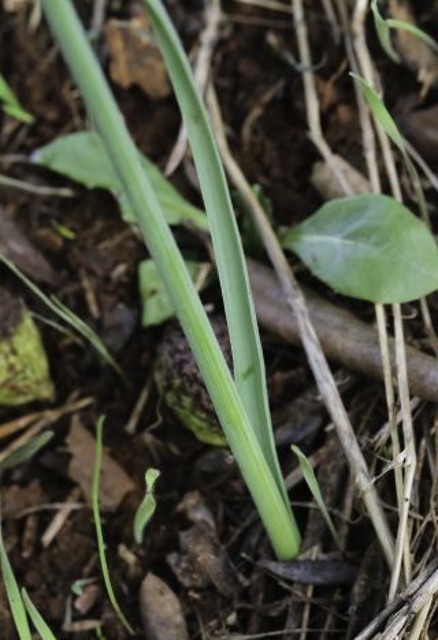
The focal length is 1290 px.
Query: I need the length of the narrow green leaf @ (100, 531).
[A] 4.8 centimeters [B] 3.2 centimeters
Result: [A] 4.8 centimeters
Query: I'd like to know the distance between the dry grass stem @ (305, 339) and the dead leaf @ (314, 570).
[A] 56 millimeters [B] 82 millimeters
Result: [A] 56 millimeters
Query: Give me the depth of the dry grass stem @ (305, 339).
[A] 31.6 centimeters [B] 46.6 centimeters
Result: [A] 31.6 centimeters
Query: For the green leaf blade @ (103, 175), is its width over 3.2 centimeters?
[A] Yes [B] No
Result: [B] No
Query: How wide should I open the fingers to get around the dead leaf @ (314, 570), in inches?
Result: 0.2 inches
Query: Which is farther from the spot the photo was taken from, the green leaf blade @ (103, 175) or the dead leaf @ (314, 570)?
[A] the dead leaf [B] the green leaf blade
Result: [B] the green leaf blade
